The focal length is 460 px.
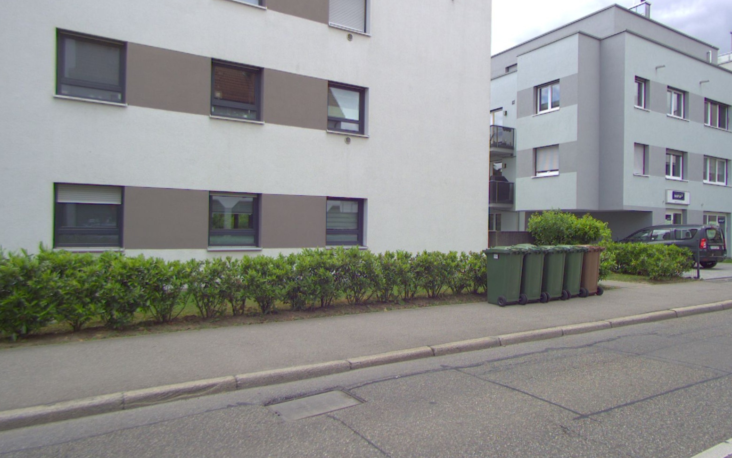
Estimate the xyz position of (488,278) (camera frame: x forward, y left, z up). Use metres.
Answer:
(8.77, -2.32, -0.89)

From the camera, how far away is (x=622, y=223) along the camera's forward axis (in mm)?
21457

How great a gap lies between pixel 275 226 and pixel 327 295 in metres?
4.12

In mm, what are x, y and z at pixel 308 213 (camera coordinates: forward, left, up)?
(12312, 1514, 383)

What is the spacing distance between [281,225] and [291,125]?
98.2 inches

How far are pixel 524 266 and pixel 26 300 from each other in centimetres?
783

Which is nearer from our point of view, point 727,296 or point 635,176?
point 727,296

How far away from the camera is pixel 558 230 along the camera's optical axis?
618 inches

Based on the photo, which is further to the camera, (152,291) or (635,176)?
(635,176)

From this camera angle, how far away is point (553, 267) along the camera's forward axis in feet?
30.1

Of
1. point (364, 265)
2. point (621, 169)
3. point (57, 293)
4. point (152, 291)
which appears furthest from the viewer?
point (621, 169)

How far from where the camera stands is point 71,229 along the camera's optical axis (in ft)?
32.6

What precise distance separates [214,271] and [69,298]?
6.05 feet

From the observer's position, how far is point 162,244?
34.6 feet

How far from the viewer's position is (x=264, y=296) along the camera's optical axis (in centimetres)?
729

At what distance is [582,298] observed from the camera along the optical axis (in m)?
9.03

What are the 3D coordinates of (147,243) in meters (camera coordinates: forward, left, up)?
(10.38, 4.84, -0.31)

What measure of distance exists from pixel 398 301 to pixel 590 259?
450cm

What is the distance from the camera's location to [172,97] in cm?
1059

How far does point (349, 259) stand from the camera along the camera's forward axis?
309 inches

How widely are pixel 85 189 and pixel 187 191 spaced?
6.67 ft

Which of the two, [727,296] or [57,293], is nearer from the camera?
[57,293]

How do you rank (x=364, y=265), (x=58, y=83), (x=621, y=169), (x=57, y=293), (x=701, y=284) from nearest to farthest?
(x=57, y=293)
(x=364, y=265)
(x=58, y=83)
(x=701, y=284)
(x=621, y=169)
